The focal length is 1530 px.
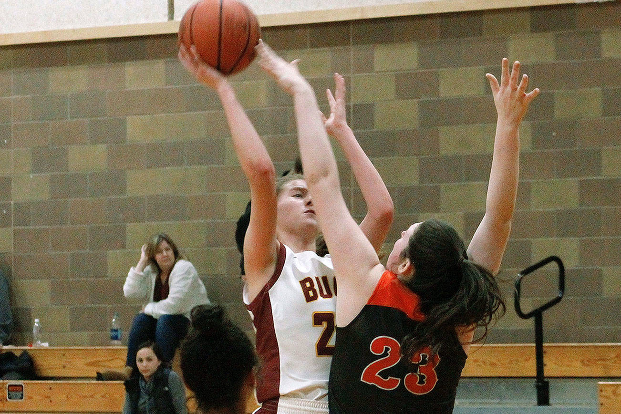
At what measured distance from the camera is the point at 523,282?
1239 cm

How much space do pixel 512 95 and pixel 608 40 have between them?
820 cm

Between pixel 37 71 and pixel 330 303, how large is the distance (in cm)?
1036

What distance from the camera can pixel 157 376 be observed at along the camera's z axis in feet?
34.2

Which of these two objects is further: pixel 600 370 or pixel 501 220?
pixel 600 370

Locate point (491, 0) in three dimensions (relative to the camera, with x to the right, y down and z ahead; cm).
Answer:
(150, -171, 1271)

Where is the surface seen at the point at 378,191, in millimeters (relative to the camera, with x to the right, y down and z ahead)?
(225, -49, 5031)

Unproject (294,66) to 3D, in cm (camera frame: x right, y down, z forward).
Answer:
(-5, -41, 450)

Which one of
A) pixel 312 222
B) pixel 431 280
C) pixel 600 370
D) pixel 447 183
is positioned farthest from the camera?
pixel 447 183

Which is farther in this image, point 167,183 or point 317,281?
point 167,183

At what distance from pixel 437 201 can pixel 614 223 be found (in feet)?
4.86

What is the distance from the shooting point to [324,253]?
548 cm

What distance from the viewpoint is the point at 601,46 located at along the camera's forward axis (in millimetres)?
12445

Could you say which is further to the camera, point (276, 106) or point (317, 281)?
point (276, 106)

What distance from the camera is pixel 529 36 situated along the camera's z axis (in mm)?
12680

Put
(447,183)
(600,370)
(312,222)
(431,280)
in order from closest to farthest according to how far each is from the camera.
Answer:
(431,280) → (312,222) → (600,370) → (447,183)

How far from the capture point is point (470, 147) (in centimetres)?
1275

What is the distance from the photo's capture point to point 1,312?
1380 cm

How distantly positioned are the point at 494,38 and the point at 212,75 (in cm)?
861

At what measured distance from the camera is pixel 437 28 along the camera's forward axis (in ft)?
42.5

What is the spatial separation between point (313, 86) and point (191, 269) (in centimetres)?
205

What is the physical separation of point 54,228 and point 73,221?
225 mm

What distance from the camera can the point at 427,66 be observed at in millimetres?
12977
